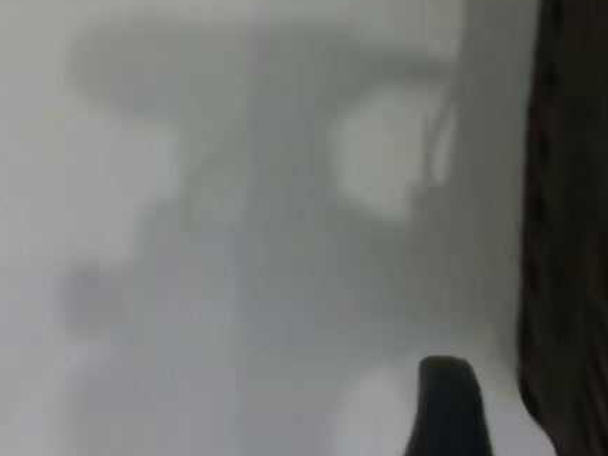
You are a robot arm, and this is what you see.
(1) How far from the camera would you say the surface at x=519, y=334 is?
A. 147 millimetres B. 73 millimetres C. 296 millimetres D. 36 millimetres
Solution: C
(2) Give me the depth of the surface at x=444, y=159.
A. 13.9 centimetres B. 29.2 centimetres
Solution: B
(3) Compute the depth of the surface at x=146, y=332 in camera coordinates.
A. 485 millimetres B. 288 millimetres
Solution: B
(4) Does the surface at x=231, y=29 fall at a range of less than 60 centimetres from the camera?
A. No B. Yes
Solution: B
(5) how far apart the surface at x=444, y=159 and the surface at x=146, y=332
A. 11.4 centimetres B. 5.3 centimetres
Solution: A
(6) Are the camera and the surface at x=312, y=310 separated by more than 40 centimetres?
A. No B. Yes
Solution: A
